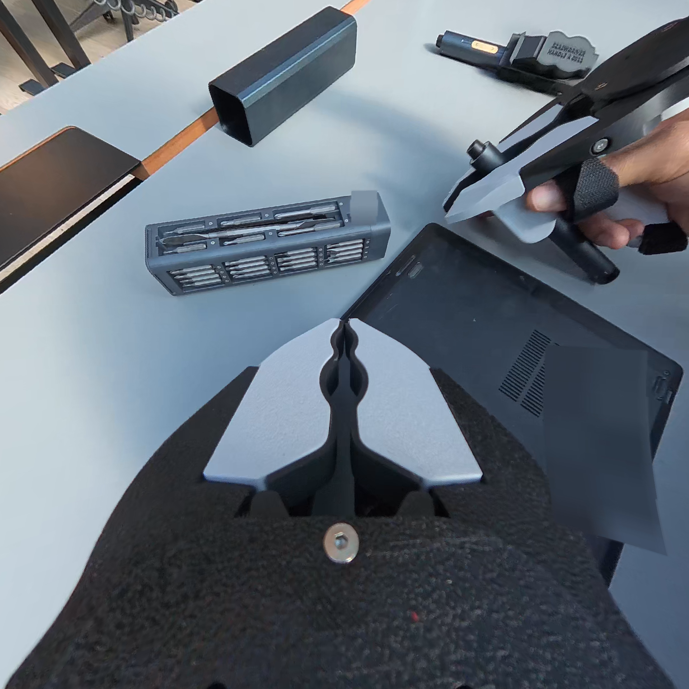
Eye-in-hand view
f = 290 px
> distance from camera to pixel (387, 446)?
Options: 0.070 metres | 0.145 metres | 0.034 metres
0.070 metres
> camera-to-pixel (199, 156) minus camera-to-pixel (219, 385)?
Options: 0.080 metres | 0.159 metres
0.080 metres
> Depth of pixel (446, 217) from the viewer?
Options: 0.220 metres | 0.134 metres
0.220 metres
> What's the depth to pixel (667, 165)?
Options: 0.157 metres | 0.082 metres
0.157 metres
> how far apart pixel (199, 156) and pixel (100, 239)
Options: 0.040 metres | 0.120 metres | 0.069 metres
0.120 metres
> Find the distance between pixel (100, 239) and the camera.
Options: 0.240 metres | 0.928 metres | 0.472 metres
0.240 metres
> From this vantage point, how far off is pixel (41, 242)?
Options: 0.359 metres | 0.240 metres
0.240 metres
